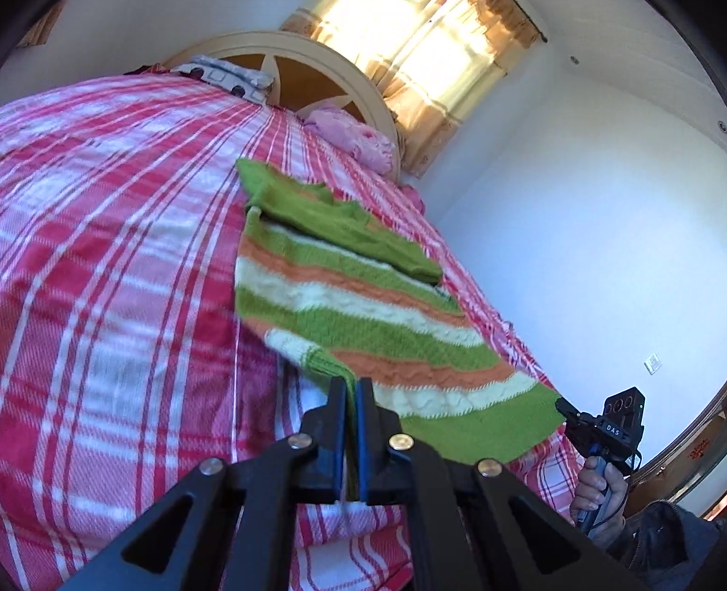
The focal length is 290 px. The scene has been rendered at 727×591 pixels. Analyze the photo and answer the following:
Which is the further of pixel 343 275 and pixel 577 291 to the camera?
pixel 577 291

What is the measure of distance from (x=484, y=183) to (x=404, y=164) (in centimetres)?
73.2

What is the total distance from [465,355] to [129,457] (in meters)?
0.400

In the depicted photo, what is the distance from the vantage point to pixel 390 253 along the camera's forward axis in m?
0.453

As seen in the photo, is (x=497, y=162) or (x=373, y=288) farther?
(x=497, y=162)

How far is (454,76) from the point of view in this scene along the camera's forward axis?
1.583 m

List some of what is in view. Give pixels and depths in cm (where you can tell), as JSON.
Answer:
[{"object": "pink pillow", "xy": [355, 139], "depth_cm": 141.1}, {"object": "round cream headboard", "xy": [313, 73], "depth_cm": 139.0}, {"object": "patterned pillow", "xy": [229, 78]}, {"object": "striped knit sweater", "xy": [360, 298], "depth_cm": 32.0}, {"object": "curtained window", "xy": [435, 54]}]

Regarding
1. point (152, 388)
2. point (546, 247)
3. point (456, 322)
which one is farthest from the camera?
point (546, 247)

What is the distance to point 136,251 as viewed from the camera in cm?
17.2

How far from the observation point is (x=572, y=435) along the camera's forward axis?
0.976 ft

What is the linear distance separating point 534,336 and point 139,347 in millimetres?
1769

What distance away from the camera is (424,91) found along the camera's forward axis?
5.421 ft

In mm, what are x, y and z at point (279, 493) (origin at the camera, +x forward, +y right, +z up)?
(52, -19, -45)

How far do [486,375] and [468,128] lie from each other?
2227 mm

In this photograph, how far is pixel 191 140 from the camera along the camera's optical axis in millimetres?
384

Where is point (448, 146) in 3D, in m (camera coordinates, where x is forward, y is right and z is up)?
(1.995, 0.685, 1.194)

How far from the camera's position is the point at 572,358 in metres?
1.216

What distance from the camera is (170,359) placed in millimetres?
145
